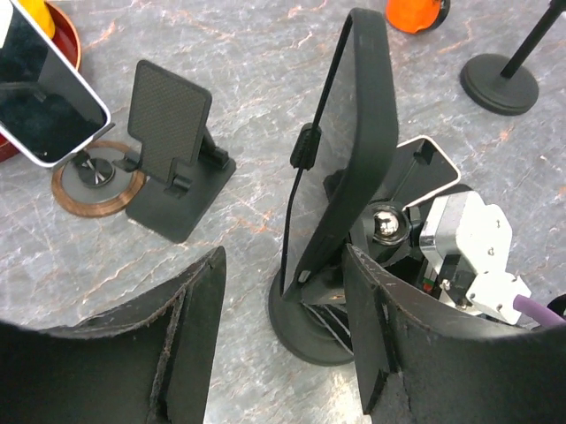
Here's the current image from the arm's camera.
From where this photo was taken, how far away is the point at 10,135? approx. 268 mm
From where this photo was taken, how far away is the phone stand at 305,331? approx. 317 mm
From where this photo was taken, how far away is the dark phone at 354,151? approx. 97 mm
From where this photo was taken, how far away is the point at 434,87? approx. 495 mm
From where this photo was taken, how far away is the point at 198,143? approx. 281 mm
From where this photo was taken, how far away is the point at 364,396? approx. 108 mm
